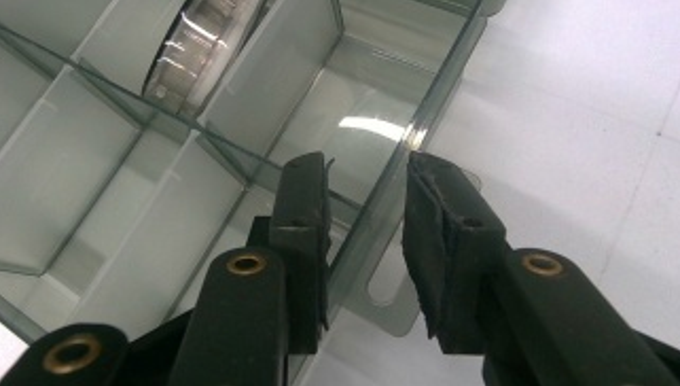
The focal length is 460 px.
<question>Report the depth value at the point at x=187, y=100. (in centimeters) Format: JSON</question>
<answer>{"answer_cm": 12.2}</answer>
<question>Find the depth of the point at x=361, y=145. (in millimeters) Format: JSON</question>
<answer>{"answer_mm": 151}</answer>
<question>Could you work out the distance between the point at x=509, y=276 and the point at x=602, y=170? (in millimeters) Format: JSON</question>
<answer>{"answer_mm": 88}</answer>
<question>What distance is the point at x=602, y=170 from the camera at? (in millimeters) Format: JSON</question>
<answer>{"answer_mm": 138}</answer>
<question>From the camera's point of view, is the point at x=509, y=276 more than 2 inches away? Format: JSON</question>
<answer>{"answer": true}</answer>
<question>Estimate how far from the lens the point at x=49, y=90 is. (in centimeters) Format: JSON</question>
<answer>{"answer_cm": 12.6}</answer>
